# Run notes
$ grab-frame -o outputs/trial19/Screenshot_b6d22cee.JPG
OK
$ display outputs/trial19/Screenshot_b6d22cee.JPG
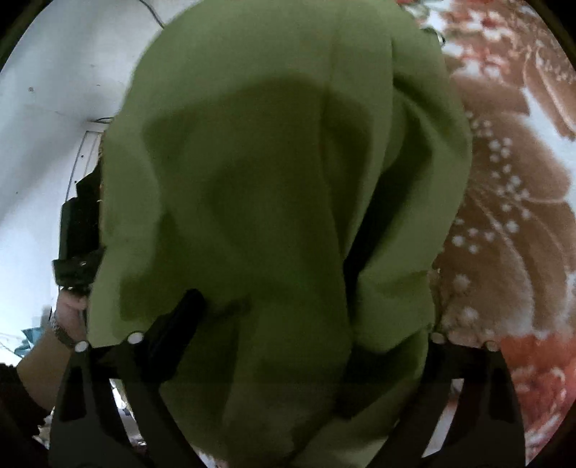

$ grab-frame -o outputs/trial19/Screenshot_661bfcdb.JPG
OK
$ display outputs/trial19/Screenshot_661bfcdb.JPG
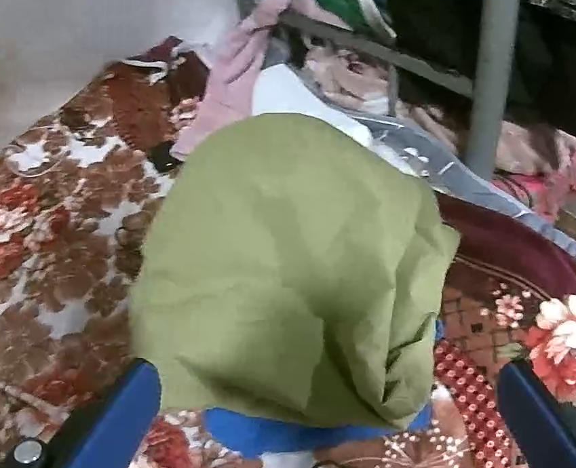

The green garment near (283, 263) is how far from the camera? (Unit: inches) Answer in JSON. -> {"result_in": 15.9}
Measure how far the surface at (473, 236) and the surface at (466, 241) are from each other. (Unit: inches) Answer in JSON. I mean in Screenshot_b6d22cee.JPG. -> {"result_in": 0.2}
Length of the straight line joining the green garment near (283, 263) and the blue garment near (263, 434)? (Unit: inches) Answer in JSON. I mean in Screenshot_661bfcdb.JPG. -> {"result_in": 7.8}
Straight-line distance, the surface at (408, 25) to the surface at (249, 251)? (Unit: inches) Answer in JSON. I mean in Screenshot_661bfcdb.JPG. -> {"result_in": 19.5}
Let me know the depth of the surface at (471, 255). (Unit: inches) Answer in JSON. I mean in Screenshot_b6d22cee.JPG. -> {"result_in": 3.3}
